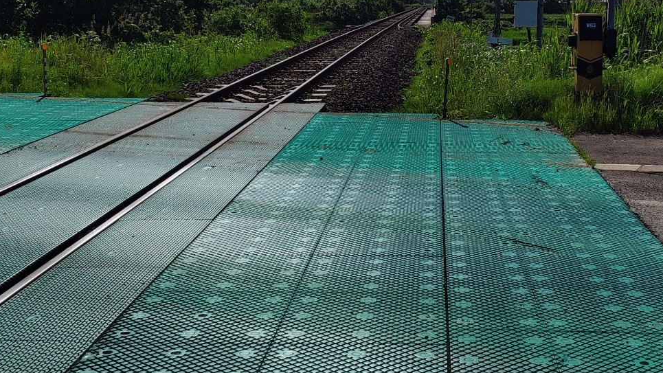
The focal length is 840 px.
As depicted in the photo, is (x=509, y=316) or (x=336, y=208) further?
(x=336, y=208)

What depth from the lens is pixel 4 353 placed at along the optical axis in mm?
4196

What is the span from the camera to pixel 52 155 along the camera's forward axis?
8.99 m

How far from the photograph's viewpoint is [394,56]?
2703 centimetres

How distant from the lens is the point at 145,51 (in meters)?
19.3

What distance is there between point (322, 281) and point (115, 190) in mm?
3035

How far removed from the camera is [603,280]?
5.10m

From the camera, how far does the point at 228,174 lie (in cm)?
818

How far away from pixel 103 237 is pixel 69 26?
23456mm

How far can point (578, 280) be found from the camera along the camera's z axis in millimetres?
5094

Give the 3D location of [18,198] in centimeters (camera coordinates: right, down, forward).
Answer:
(-257, 8, 720)

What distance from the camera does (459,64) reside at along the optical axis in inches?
709

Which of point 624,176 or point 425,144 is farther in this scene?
point 425,144

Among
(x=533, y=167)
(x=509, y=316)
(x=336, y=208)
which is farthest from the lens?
(x=533, y=167)

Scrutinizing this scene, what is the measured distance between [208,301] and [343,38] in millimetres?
34376

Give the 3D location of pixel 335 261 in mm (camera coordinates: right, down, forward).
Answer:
(35, 477, 5489)

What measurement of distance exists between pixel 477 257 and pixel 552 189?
7.27 feet

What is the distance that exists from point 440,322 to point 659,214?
3033mm

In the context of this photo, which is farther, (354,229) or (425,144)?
(425,144)

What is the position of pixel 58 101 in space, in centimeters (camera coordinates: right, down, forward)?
(-416, -133, 1317)

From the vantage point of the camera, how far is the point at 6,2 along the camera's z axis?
27080 mm

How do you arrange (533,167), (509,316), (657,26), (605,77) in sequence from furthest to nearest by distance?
(657,26)
(605,77)
(533,167)
(509,316)

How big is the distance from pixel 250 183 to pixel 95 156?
2156 millimetres
